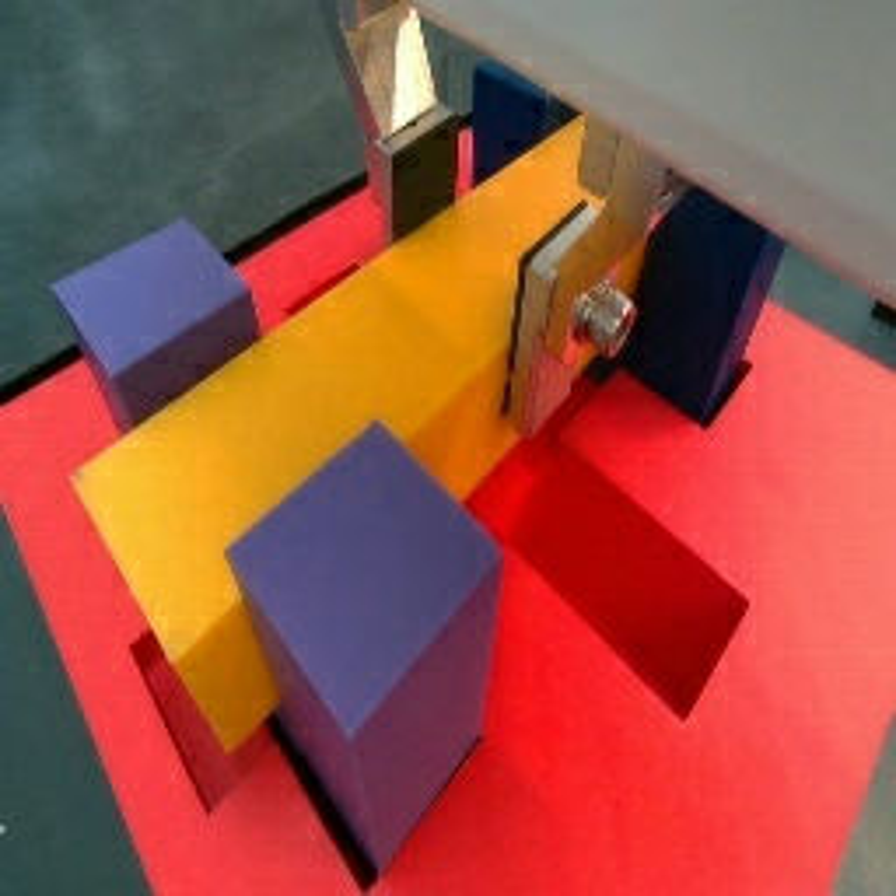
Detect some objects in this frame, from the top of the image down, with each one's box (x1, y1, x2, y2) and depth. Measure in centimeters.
1. dark blue block: [472, 60, 578, 186], 18.0 cm
2. dark blue block: [623, 189, 784, 424], 15.0 cm
3. purple block: [52, 220, 259, 430], 11.3 cm
4. purple block: [228, 424, 500, 868], 7.9 cm

